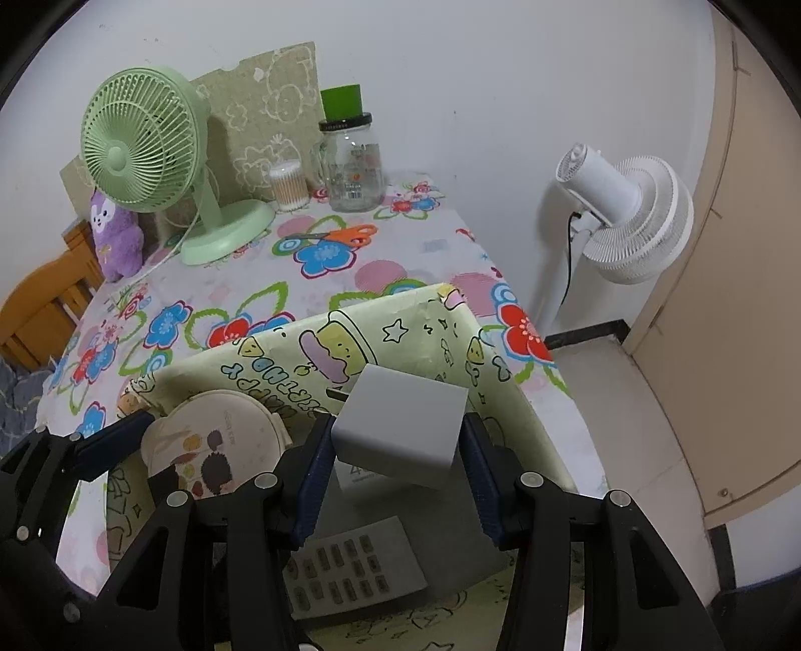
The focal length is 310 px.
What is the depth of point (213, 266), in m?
0.368
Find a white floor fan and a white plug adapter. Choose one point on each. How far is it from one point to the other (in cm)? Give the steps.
White floor fan: at (621, 216), depth ≈ 41.5 cm
White plug adapter: at (401, 426), depth ≈ 10.9 cm
Offset in the image plane ≈ 48.0 cm
Depth offset = 41.5 − 10.9 = 30.6 cm
Straight-line distance = √(offset in the image plane² + depth offset²) = √(48.0² + 30.6²) = 56.9 cm
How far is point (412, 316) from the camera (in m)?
0.154
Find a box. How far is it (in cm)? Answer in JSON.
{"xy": [311, 361], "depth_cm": 15.2}
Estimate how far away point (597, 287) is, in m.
0.881
